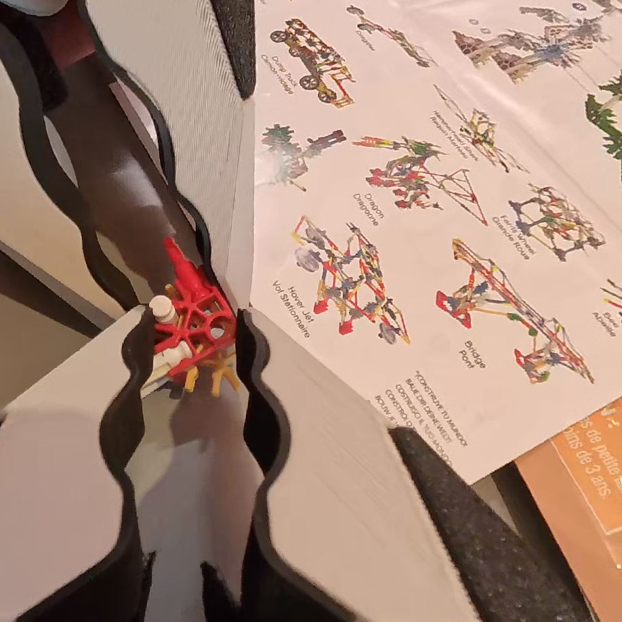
Input: So is the point at 462,4 further from the camera than 20 cm, would you say?
Output: yes
Input: Given the point at 513,200 and the point at 40,301, return the one farther from the camera.
Output: point at 513,200
Input: If I'm looking through this camera, how far away is the point at 417,211? [cm] Leave out the unit.
Output: 20.6
Input: Which one's nearer, the point at 134,270 or the point at 369,127?
Output: point at 134,270
Input: What's the distance to the point at 156,99 from the camera position? [cm] Leave out the unit.
Output: 12.2
